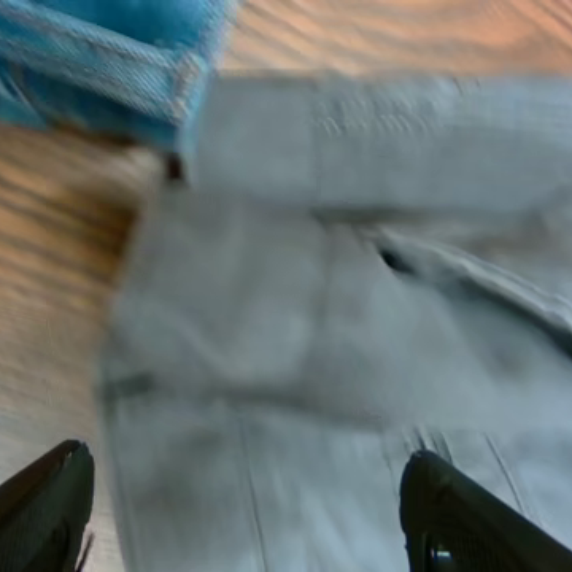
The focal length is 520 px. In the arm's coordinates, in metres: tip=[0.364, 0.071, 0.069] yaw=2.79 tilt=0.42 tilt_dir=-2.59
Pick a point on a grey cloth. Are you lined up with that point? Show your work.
Grey cloth: pixel (442, 272)
Where the gripper would land: (185, 359)
Gap right in the picture ≈ 0.096 m
Gap up in the picture ≈ 0.027 m
Picture right, in the arm's axes = (cos(yaw), sin(yaw)) = (cos(2.79), sin(2.79)) = (-0.939, 0.344)
Picture up, in the arm's axes = (-sin(yaw), cos(yaw)) = (-0.344, -0.939)
Move = gap right * picture right + gap up * picture up = 0.096 * (-0.939, 0.344) + 0.027 * (-0.344, -0.939) = (-0.099, 0.008) m
Target = tip + move = (0.364, 0.071) + (-0.099, 0.008) = (0.265, 0.079) m
Distance to move = sqrt((-0.099)^2 + 0.008^2) = 0.099 m
Lined up (within 0.02 m)? 0.099 >= 0.02, so no
